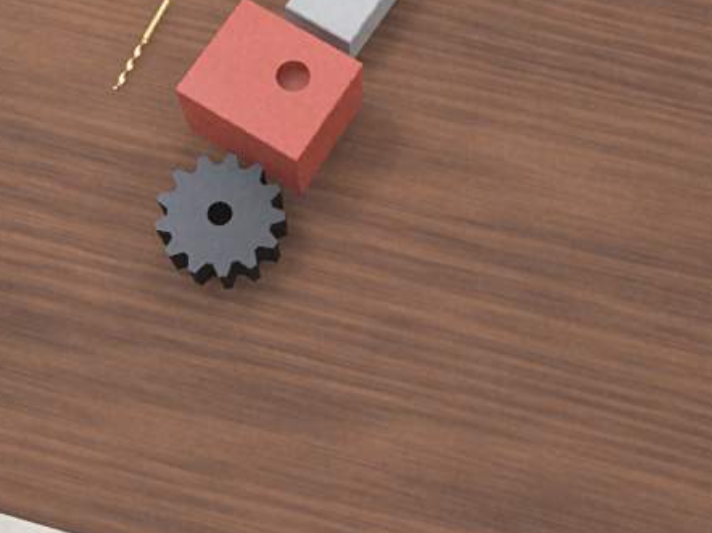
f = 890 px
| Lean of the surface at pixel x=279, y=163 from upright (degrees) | 0 |
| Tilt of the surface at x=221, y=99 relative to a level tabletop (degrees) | 0 |
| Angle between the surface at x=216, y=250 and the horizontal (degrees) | 0 |
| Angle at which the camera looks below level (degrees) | 74 |
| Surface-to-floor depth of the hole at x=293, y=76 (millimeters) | 8 |
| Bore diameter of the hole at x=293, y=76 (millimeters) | 15 |
